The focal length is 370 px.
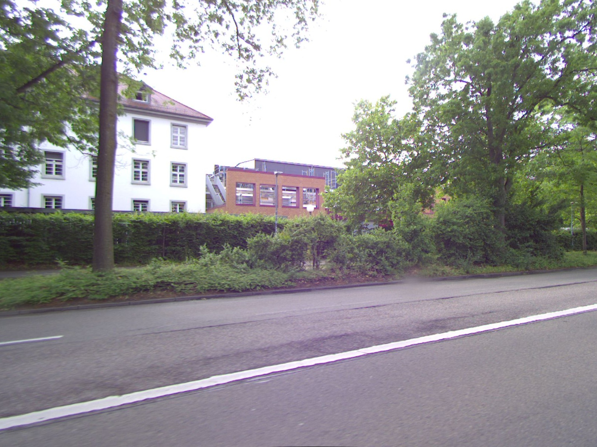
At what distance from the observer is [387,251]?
13516mm

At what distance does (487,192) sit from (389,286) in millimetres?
9198

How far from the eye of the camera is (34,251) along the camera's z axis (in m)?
15.7

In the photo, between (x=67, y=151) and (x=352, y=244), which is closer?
(x=352, y=244)

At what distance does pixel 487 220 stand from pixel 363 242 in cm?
654

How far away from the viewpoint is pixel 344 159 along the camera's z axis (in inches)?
1066

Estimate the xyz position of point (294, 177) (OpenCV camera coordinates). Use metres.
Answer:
(-0.34, -4.55, 37.89)

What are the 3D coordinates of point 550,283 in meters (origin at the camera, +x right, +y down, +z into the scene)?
(7.40, 1.70, 10.40)

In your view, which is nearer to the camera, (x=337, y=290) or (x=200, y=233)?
(x=337, y=290)

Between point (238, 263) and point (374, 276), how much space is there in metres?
4.57

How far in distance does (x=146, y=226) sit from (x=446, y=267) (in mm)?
14110

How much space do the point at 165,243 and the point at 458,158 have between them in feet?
50.8

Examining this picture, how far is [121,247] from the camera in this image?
16.8 meters

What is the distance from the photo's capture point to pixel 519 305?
709 centimetres

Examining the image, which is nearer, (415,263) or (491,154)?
(415,263)

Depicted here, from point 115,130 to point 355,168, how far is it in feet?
50.7

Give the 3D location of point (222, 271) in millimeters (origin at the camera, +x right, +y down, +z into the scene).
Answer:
(-2156, 1328, 10581)

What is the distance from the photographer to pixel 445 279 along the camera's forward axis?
12.5m

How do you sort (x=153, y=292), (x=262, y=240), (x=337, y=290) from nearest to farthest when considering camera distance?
(x=153, y=292)
(x=337, y=290)
(x=262, y=240)

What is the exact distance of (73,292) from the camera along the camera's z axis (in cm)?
861

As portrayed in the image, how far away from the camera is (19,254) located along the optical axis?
615 inches

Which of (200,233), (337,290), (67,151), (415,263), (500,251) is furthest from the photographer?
(67,151)

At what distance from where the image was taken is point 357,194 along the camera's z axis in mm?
24700
